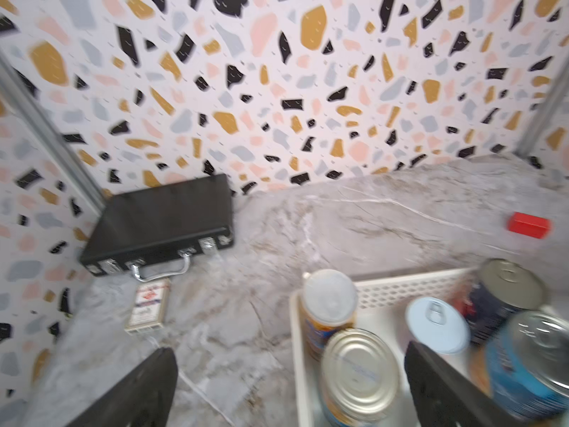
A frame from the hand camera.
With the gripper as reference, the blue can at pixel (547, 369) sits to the right.
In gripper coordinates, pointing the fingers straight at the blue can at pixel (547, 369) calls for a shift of 25 centimeters right and 13 centimeters down.
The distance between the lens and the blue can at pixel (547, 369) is 23 centimeters.
